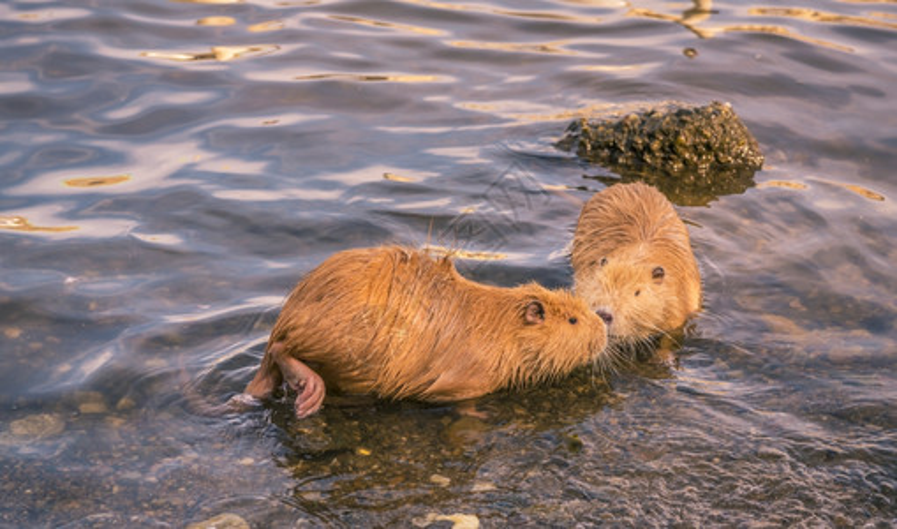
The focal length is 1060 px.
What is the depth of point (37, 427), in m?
4.699
